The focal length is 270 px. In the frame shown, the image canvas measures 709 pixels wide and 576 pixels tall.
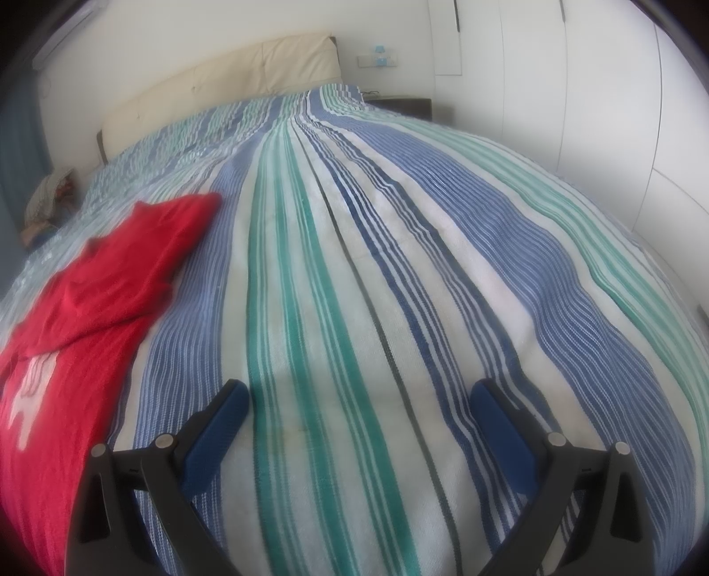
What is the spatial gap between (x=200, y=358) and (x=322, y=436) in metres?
0.073

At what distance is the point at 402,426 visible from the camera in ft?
0.290

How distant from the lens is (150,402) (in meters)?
0.100

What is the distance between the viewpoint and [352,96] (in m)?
1.023

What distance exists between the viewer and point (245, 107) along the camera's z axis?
1024 mm

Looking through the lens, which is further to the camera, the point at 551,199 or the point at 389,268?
the point at 551,199

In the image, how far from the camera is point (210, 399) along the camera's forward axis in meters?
0.100

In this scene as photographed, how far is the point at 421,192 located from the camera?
7.46 inches

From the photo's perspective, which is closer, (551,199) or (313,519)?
(313,519)

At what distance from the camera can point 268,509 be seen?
0.228 feet

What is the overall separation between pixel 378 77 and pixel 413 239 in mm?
1810

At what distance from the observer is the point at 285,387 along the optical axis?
0.102 metres

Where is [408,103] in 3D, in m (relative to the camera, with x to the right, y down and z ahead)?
(0.275, -1.081, 1.156)

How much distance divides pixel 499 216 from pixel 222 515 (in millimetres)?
215

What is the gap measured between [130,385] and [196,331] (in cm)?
5.3

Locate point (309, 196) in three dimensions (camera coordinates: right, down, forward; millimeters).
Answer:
(-39, -90, 211)

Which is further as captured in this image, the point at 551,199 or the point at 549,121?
the point at 549,121
